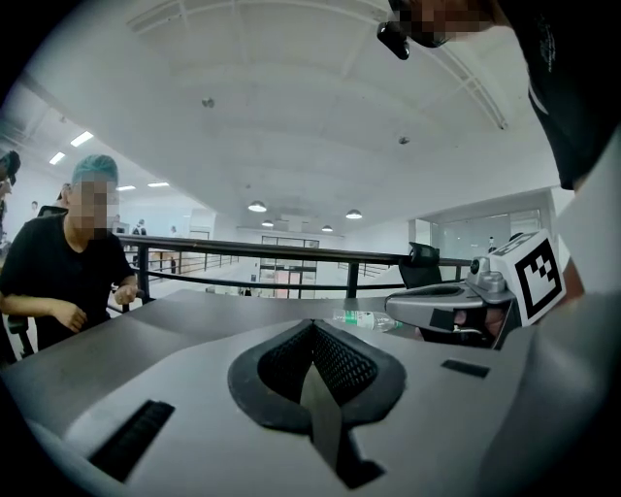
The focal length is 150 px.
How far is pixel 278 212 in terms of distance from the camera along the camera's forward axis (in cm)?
655.3

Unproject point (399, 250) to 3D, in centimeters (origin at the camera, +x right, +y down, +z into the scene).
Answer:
(287.8, 8.6, 443.0)

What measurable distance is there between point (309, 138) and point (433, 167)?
332.0cm

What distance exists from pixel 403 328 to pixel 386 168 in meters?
4.642

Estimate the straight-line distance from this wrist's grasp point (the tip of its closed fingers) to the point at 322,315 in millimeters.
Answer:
480

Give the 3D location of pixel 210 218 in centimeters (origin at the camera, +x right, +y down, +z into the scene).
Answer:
(-373.2, -108.3, 471.9)

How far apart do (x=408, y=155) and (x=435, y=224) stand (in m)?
2.783

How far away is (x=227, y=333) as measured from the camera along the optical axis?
13.56 inches

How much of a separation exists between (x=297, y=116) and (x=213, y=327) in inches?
140.29

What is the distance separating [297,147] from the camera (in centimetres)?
328.1

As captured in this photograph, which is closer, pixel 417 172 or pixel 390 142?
pixel 390 142

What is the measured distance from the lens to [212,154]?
292.6 cm

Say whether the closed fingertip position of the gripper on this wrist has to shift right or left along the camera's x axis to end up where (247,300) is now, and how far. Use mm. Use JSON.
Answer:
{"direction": "left", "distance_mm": 303}

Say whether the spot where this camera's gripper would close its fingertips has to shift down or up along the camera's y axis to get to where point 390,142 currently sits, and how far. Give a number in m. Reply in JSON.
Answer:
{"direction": "up", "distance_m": 2.571}

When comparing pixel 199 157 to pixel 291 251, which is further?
pixel 199 157

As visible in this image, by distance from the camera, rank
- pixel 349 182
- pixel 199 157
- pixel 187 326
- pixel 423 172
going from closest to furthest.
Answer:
pixel 187 326
pixel 199 157
pixel 423 172
pixel 349 182

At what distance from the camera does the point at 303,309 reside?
1.979 feet

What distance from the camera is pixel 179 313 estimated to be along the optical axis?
1.248 feet

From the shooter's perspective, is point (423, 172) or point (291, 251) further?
point (423, 172)

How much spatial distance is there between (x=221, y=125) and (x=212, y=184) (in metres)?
1.741

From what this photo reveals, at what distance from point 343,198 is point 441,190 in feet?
11.444

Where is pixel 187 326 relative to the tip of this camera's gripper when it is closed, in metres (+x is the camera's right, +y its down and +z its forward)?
(-0.369, 0.175, 0.212)

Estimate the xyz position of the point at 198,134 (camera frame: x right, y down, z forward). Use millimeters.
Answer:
(-2382, -2398, 2157)

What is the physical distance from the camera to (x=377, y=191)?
495.0 centimetres

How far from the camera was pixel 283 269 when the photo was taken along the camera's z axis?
803.1 centimetres

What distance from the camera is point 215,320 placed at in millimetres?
397

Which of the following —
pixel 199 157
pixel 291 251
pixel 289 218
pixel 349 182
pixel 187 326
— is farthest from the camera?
pixel 289 218
